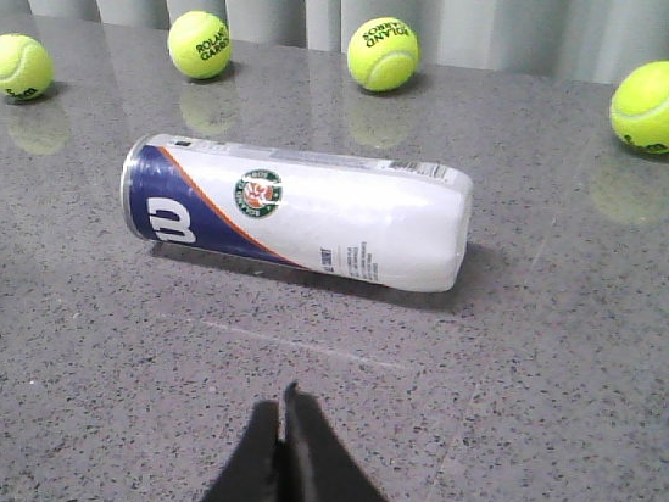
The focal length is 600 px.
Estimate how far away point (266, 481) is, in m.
0.083
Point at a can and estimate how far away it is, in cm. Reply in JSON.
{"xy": [372, 219], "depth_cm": 32.6}
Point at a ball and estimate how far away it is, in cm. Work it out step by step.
Position in the image: (640, 98)
Edges: (639, 67), (639, 150)
Apparent size = 150 - 67 = 83 px
Actual size ≈ 6.1 cm
Depth = focal length * actual size / apparent size = 600 * 6.1 / 83 = 44.1 cm
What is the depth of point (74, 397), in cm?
32.0
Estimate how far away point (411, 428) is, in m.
0.288
